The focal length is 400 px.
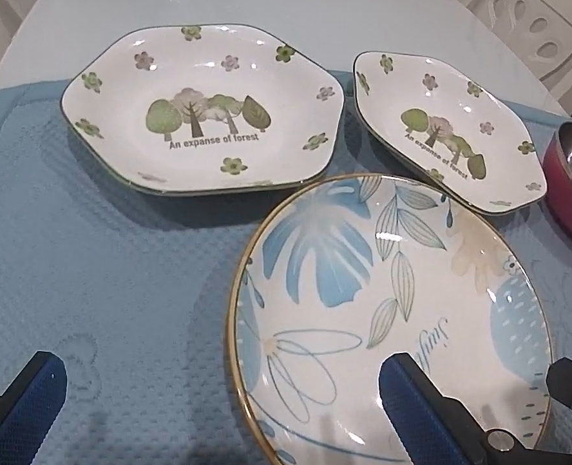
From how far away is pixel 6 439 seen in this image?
0.062 meters

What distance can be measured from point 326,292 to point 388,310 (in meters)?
0.038

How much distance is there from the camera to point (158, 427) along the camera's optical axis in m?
0.159

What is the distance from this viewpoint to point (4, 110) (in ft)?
0.807

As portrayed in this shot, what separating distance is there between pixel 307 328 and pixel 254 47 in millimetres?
232

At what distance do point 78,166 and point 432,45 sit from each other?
1.546 ft

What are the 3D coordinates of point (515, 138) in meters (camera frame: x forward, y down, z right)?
(0.328, -0.089, 0.225)

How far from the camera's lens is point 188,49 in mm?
296

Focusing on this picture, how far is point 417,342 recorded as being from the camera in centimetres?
21.1

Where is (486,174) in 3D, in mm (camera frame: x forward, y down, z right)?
(313, -50, 177)

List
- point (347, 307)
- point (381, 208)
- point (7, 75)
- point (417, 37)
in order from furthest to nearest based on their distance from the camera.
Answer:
point (417, 37), point (7, 75), point (381, 208), point (347, 307)

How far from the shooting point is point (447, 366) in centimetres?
20.7

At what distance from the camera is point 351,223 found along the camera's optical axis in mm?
240

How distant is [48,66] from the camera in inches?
11.90

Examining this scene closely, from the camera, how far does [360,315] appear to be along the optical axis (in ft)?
0.697

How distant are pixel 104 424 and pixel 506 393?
0.738 feet

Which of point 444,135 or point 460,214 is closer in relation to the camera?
point 460,214

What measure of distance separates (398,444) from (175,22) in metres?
0.430

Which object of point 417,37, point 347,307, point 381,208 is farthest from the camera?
point 417,37

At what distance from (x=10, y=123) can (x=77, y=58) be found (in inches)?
4.48

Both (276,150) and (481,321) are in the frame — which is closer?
(481,321)

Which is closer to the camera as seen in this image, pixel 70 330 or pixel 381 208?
pixel 70 330

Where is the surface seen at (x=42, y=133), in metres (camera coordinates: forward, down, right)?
(0.240, -0.074, -0.173)
